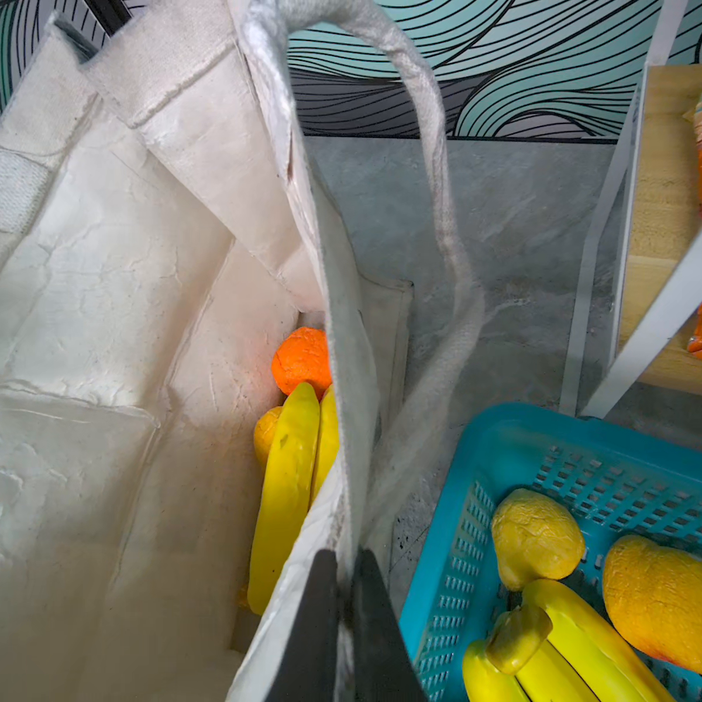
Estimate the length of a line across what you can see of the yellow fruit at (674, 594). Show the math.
Real size ≈ 5.8 cm
Edge pixels: (653, 657), (689, 554)
Apparent size = sqrt((689 - 653)^2 + (657 - 554)^2) = 109 px
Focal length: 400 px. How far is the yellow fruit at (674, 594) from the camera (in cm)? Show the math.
Distance from the camera = focal length * real size / apparent size = 400 * 5.8 / 109 = 21.3 cm
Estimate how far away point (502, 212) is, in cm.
42.5
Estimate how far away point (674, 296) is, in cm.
12.7
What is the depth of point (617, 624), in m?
0.236
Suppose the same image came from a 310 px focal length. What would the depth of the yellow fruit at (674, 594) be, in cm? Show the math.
Distance from the camera = focal length * real size / apparent size = 310 * 5.8 / 109 = 16.5 cm
